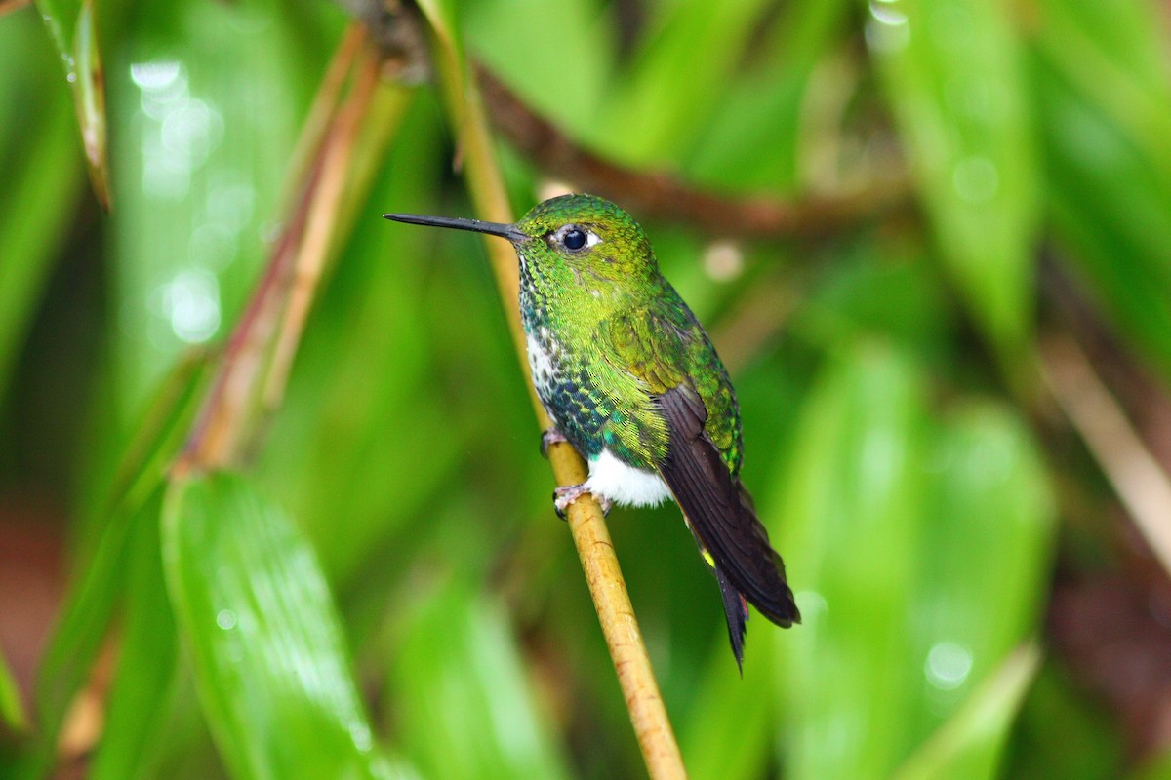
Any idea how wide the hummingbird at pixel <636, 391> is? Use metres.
0.026
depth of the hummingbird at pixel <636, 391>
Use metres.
0.244
